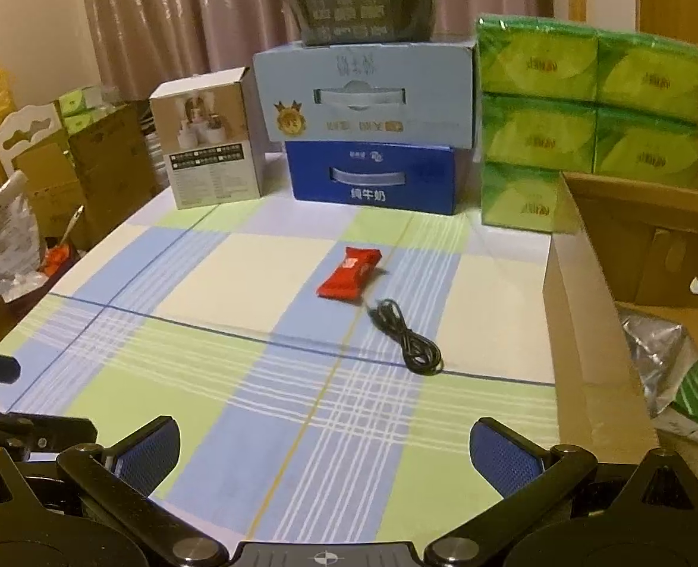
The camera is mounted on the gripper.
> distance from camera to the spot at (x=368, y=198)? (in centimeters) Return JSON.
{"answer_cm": 58.7}
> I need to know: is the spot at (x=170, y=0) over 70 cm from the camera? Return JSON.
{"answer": true}
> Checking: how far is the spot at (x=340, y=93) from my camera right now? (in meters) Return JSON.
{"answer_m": 0.510}
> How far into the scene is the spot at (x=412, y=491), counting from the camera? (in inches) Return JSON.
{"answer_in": 10.5}
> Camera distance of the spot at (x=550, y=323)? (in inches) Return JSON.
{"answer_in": 14.5}
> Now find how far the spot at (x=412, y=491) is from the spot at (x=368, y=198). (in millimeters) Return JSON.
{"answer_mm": 406}
